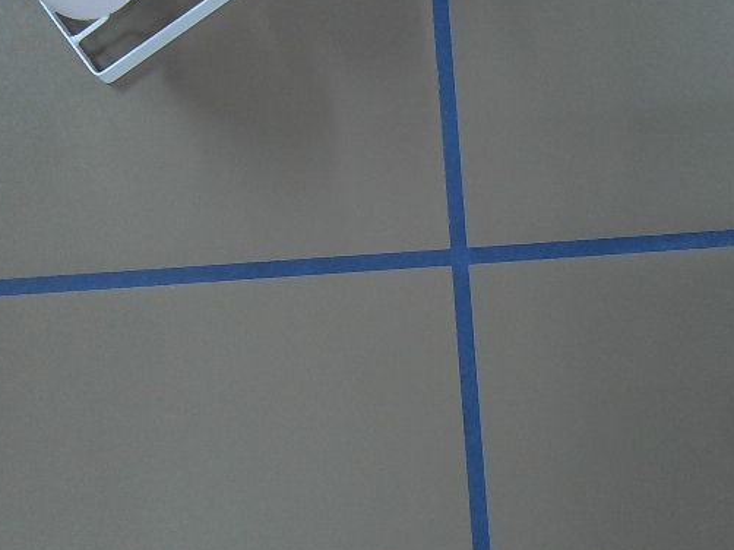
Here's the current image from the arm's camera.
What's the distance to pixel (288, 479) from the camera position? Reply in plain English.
Pixel (288, 479) has a depth from the camera of 15.8 inches.
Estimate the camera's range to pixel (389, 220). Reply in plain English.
The z-distance from the camera to pixel (389, 220) is 15.9 inches.
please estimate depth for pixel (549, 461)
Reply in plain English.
The camera sees pixel (549, 461) at a depth of 15.4 inches.
